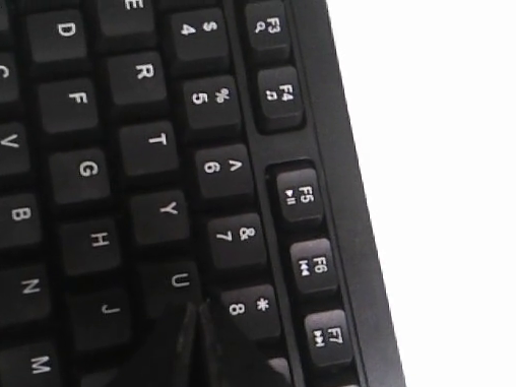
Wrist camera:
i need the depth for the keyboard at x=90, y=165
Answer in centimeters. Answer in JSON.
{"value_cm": 13.1}
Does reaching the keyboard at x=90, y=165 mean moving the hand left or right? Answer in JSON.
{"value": "left"}
